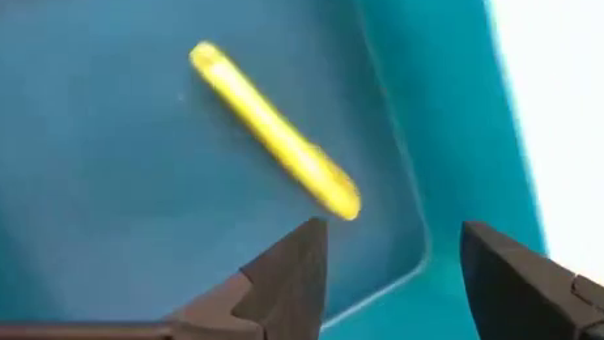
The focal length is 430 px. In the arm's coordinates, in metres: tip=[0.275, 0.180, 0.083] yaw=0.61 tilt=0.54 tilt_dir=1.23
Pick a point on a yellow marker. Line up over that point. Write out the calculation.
Yellow marker: at (275, 131)
Where the gripper would land: (309, 206)
Gap right in the picture ≈ -0.017 m
Gap up in the picture ≈ 0.030 m
Picture right, in the arm's axes = (cos(yaw), sin(yaw)) = (cos(0.61), sin(0.61)) = (0.820, 0.573)
Picture up, in the arm's axes = (-sin(yaw), cos(yaw)) = (-0.573, 0.820)
Move = gap right × picture right + gap up × picture up = -0.017 × (0.820, 0.573) + 0.030 × (-0.573, 0.820) = (-0.031, 0.015) m
Goal = tip + move = (0.275, 0.180) + (-0.031, 0.015) = (0.244, 0.195) m
Distance to move = √((-0.031)² + 0.015²) = 0.034 m
Lined up already (within 0.02 m)? 0.034 ≥ 0.02, so no
